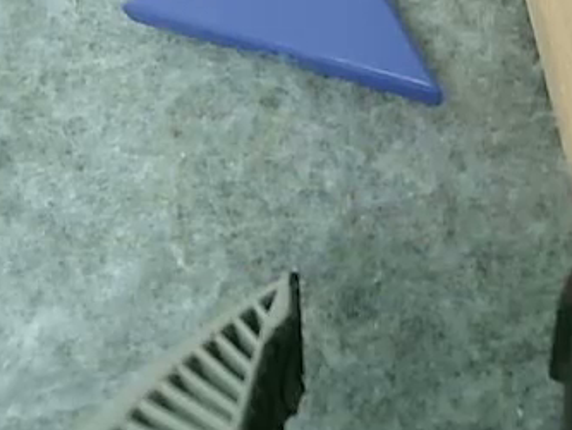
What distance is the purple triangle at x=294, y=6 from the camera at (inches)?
Estimated at 5.0 in.
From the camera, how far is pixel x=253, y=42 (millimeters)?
Roughly 127 mm from the viewpoint.
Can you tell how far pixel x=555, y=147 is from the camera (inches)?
Pixel x=555, y=147 sits about 4.8 in away.
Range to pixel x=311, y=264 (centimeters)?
It's 12.2 cm away.
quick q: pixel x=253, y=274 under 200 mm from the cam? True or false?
true
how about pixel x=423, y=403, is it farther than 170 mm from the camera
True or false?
false
